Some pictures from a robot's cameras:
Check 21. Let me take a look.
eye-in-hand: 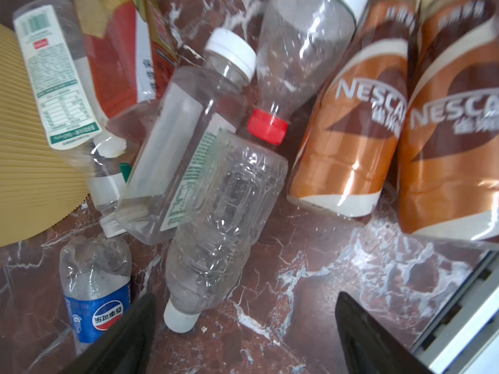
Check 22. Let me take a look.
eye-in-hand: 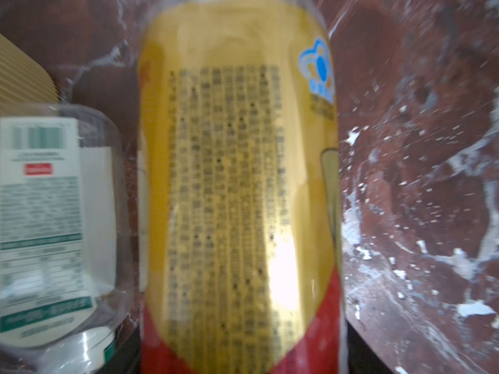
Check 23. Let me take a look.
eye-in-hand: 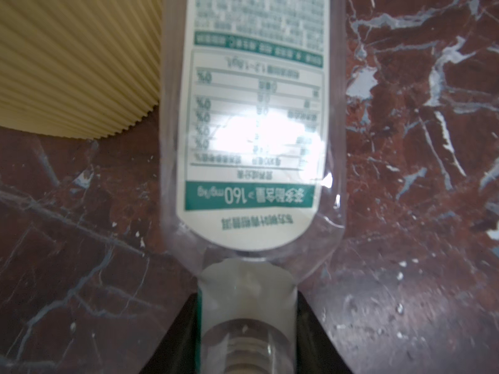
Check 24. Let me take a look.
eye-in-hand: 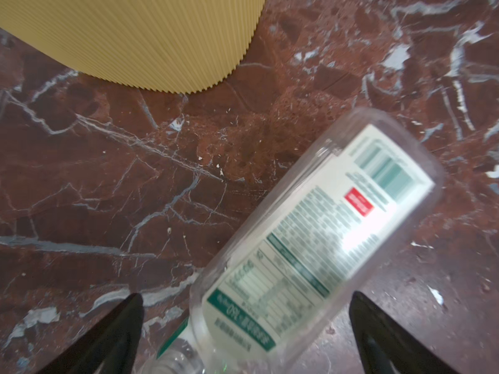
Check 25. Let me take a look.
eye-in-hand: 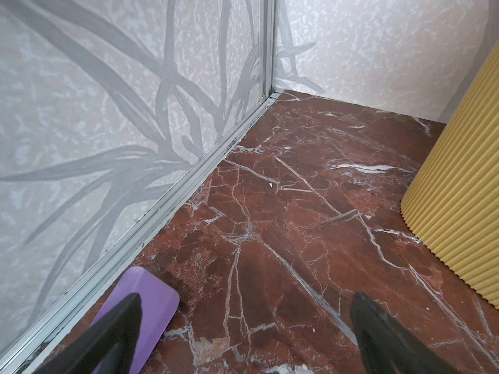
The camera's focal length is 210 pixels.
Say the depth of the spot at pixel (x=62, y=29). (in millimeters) About 195 millimeters
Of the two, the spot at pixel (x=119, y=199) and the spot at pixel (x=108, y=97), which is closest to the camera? The spot at pixel (x=108, y=97)
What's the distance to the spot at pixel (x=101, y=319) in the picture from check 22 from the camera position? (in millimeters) About 130 millimeters
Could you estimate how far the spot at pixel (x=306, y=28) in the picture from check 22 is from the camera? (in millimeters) About 62 millimeters
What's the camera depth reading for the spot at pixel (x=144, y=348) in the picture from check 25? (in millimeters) About 184 millimeters
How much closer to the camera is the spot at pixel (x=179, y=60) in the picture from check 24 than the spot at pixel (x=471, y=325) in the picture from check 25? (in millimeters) 77 millimeters
